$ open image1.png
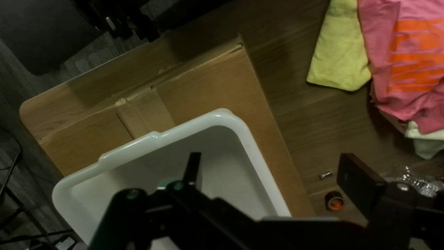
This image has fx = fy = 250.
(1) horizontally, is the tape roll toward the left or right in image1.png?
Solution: Right.
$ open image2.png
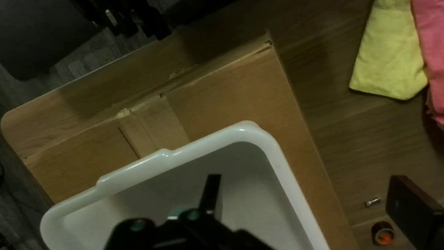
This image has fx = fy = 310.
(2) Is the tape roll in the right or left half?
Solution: Right.
